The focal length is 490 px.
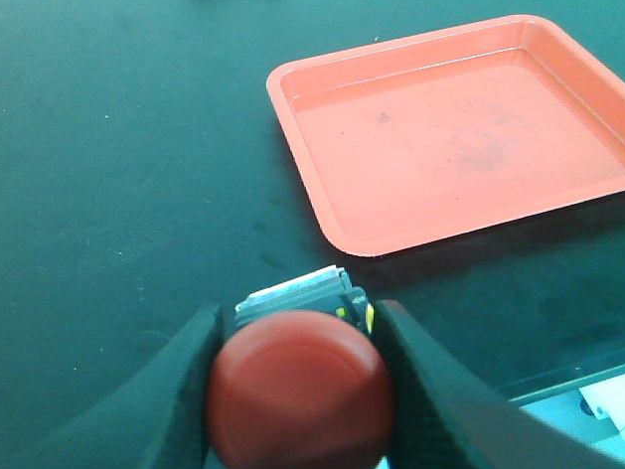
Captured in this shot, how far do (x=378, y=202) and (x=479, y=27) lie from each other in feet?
0.865

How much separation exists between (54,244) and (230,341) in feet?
1.276

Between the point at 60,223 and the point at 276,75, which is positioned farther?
the point at 276,75

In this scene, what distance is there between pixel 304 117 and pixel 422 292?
23.1 centimetres

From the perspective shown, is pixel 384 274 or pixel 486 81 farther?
pixel 486 81

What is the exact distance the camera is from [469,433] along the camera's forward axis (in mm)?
68

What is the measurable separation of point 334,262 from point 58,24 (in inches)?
21.25

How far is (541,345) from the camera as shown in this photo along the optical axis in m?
0.360

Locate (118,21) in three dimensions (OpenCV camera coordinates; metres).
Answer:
(-0.262, -0.289, 0.653)

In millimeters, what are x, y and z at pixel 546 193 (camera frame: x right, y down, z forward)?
(205, -37, 438)

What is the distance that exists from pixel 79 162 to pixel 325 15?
36.5 centimetres

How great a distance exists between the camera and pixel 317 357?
0.307 feet

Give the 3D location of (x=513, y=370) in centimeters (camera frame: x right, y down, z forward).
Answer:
(13.9, 9.4, 35.0)

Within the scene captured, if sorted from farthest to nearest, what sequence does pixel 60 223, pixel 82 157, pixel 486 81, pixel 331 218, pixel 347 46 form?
pixel 347 46 → pixel 486 81 → pixel 82 157 → pixel 60 223 → pixel 331 218

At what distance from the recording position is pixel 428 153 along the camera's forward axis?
1.555ft

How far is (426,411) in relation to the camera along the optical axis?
8.0 centimetres

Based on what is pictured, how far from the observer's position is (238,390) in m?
0.080

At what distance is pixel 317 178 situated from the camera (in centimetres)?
42.1

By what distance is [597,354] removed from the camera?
355 mm

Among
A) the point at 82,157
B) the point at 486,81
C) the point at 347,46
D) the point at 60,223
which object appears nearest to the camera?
the point at 60,223

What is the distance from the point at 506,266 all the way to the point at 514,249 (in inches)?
0.75

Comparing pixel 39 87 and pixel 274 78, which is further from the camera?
pixel 39 87

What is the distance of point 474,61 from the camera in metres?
0.560
